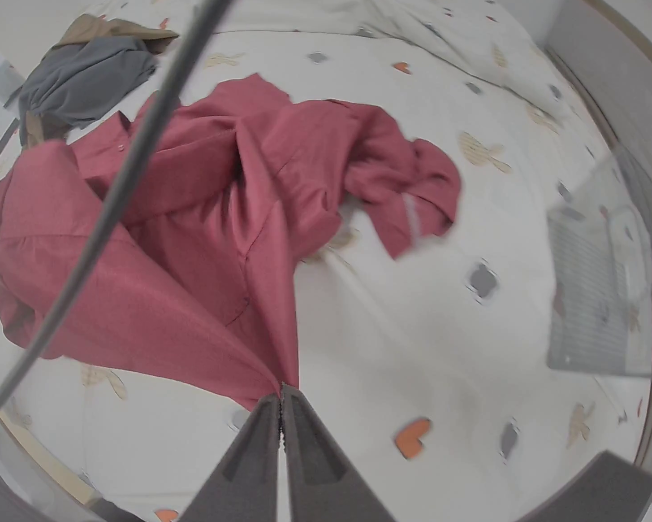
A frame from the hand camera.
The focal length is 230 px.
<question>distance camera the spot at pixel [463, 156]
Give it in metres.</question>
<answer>0.274 metres from the camera.</answer>
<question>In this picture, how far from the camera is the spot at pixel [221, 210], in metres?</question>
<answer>Looks like 0.200 metres.</answer>
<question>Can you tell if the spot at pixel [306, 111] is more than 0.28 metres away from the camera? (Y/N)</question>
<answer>N</answer>
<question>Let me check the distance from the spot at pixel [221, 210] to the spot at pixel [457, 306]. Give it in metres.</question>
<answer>About 0.245 metres apart.</answer>
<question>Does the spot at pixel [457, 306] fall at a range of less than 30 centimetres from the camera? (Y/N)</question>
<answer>Y</answer>
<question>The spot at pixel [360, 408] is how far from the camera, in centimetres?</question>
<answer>Somewhere near 18.1 centimetres.</answer>
